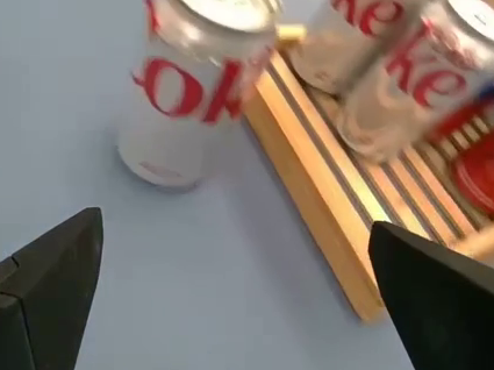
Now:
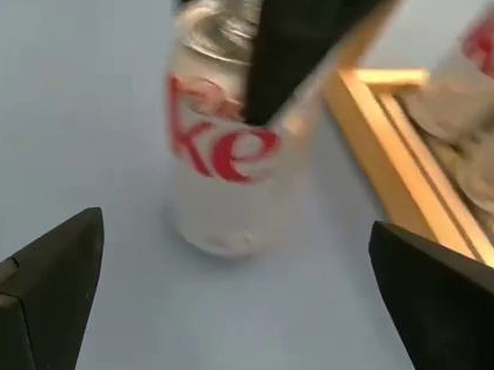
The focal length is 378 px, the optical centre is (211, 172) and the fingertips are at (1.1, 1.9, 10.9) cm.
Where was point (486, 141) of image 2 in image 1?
[357, 87]
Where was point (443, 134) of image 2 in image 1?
[321, 84]
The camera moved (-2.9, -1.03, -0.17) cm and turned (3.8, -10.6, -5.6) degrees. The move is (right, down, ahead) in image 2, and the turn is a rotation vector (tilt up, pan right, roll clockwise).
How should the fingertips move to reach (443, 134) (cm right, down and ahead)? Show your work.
Match in image 1: (321, 84)
Lens distortion: small
With the camera's turn undone = (321, 84) rotated by (-3.8, 10.6, 5.6) degrees = (408, 120)
Parallax in x = 408 - 443 = -35 px
Pixels from centre = 408 - 211 = 197 px
Depth = (focal length · move right - pixels from centre · move ahead) / parallax = (378 · (-2.9) - 197 · (-0.17)) / (-35) = (-1096.2 - (-33.49)) / (-35) = -1062.71 / (-35) = 30.4 cm
Right of the camera ≈ 18.9 cm
Down from the camera ≈ -3.1 cm
Offset = (right, down, depth) - fingertips = (18.9, -3.1, 30.4) - (1.1, 1.9, 10.9) = (17.8, -5.0, 19.5) cm
Between the fingers? no
